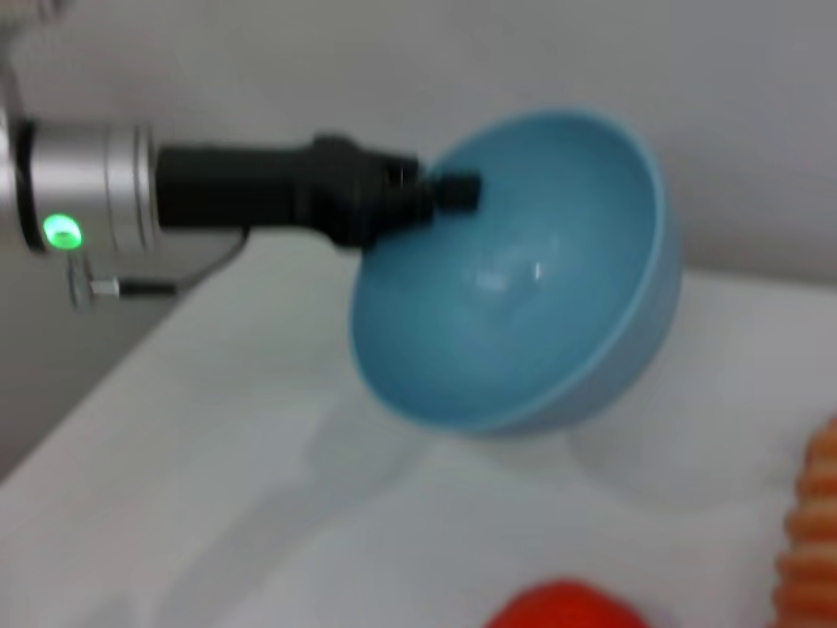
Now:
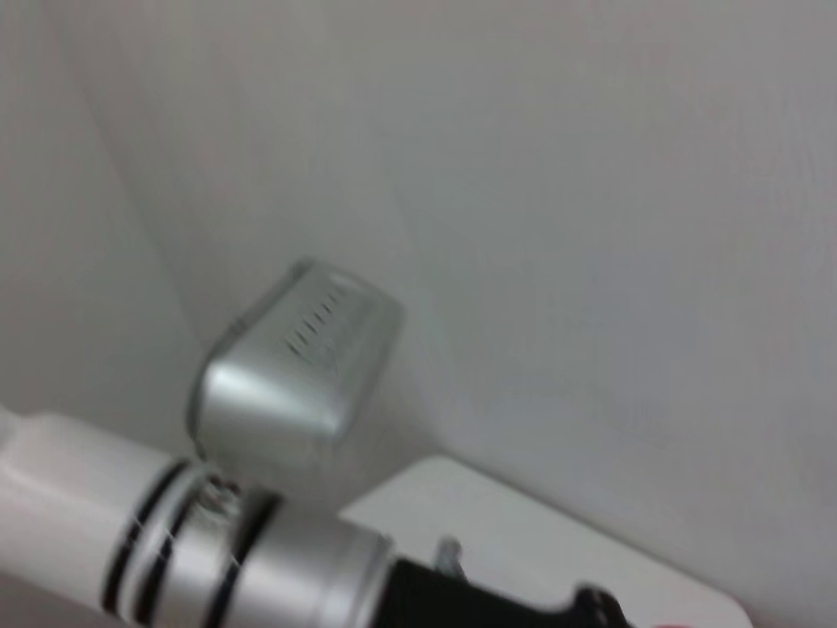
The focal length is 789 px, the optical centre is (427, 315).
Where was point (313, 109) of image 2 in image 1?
out of view
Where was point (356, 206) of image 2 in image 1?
out of view
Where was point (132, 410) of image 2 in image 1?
out of view
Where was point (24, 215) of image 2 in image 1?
out of view
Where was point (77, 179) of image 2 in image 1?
out of view
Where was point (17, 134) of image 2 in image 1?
out of view
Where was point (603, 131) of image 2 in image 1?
out of view
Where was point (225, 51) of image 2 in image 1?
out of view
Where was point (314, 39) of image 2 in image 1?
out of view
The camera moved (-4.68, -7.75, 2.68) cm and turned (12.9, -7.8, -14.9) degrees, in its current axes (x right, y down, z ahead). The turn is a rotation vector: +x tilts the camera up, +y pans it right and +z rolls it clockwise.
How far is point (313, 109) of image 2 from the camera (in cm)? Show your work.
In image 1: out of view, so can't triangulate
Depth ~ 71.7 cm
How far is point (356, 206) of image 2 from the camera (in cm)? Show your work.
In image 1: out of view, so can't triangulate
Depth ~ 73.7 cm
